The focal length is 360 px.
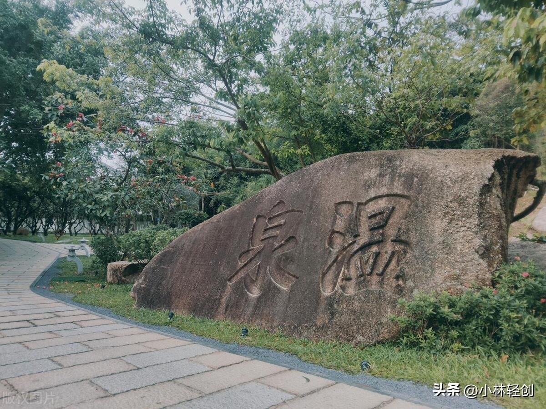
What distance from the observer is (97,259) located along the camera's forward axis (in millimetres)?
9625

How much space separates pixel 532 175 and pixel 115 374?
161 inches

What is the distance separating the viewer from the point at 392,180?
3.45m

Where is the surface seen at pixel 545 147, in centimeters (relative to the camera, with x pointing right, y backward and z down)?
(833, -1112, -176)

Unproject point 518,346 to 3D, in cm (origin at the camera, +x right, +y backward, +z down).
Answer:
(174, -258, 100)

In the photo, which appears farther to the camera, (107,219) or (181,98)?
(107,219)

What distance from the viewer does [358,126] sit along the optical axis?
703cm

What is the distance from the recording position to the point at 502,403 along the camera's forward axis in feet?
6.82

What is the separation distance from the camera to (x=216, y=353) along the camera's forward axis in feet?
10.0

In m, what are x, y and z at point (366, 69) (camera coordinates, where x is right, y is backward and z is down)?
(1.57, -6.07, -2.26)

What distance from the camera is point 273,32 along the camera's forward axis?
601 centimetres

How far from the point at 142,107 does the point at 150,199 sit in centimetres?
200

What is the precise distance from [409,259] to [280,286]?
131cm

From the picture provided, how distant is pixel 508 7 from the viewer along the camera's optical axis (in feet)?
10.3

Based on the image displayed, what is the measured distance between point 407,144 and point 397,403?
5413 mm

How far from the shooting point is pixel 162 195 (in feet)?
26.2

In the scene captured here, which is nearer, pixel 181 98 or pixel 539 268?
pixel 539 268

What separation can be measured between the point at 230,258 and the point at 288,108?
11.3ft

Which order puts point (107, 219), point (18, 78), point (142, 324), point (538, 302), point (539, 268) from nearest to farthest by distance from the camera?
point (538, 302)
point (539, 268)
point (142, 324)
point (107, 219)
point (18, 78)

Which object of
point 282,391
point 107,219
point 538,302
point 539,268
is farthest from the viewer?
point 107,219

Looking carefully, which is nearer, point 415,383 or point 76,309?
point 415,383

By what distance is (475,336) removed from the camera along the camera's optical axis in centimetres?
272

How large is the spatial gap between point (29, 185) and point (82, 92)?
20.9 metres
